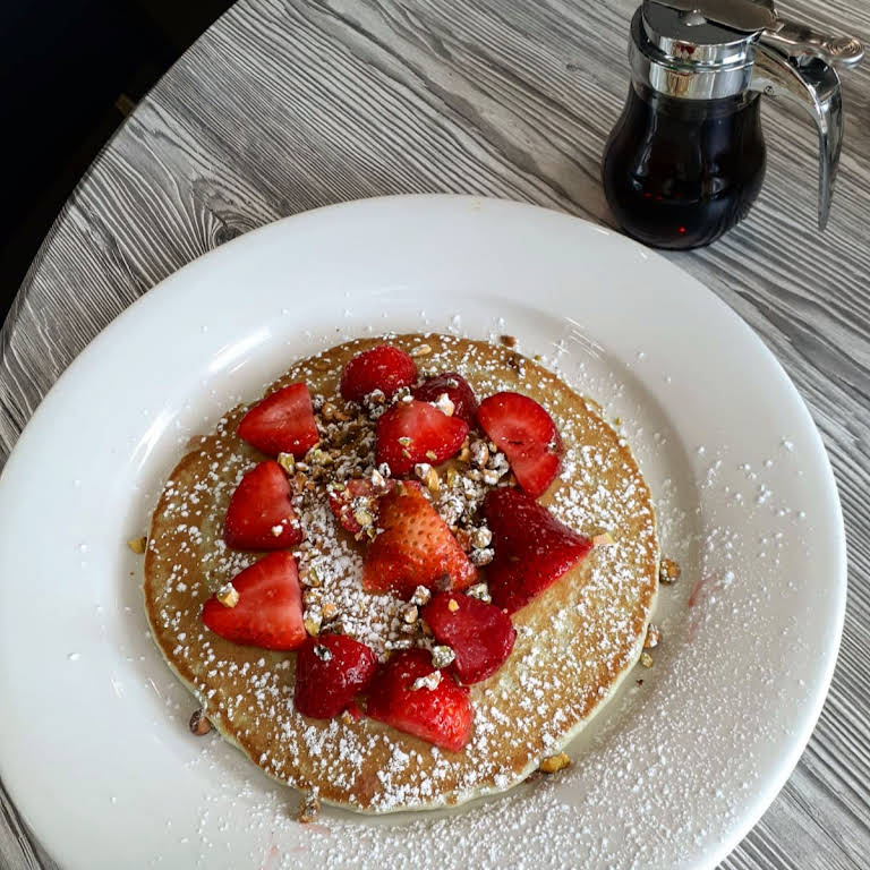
Prompt: Less than 1200mm between the lens and the dark maple syrup?
Response: Yep

Prompt: Measure the surface at (791, 630) to the dark maple syrup at (683, 167), straight line. A rough figure will do.
Response: 187mm

Prompt: does the camera sit more than 200mm from the pancake
Response: Yep

Prompt: distance from the pancake at (506, 701) to the sliced strawberry at (527, 547)? A rough figure will do.
Response: 56mm

Prompt: From the dispenser handle at (811, 97), how far is the surface at (126, 425)? A rough figure will do.
Response: 290mm

Prompt: camera to the sliced strawberry at (527, 547) distance pls
A rough figure will do.
Response: 508mm

